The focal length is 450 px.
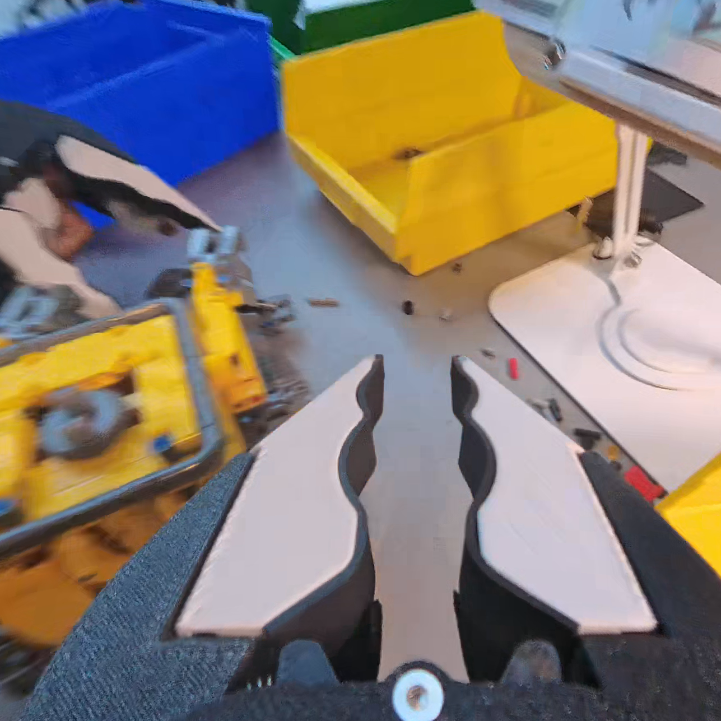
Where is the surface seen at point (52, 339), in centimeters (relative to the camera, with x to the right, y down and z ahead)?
(-11.8, -0.6, 20.0)

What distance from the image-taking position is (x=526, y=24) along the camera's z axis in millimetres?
255

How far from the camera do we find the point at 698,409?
25.7 cm

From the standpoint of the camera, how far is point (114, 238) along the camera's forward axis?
1.555 feet

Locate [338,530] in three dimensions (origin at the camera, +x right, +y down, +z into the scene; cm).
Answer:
(-0.3, 3.0, 7.6)

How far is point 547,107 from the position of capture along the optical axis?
50.9 centimetres

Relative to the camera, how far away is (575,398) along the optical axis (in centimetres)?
27.7

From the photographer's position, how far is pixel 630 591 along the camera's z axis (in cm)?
5.9

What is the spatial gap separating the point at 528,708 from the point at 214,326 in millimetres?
193

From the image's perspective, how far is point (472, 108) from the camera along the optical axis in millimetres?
528

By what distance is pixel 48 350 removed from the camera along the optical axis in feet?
0.65

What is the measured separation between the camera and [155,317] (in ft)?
0.67

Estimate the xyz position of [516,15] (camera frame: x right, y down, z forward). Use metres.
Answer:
(0.090, -0.188, 0.260)
